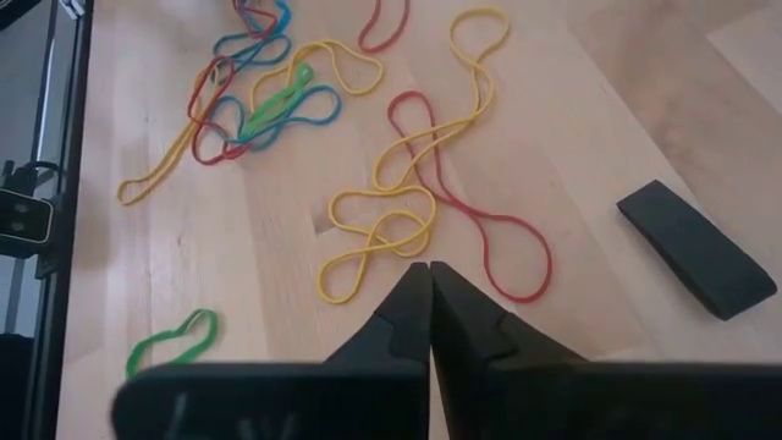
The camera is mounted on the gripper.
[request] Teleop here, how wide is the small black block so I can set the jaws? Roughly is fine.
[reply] 2 cm
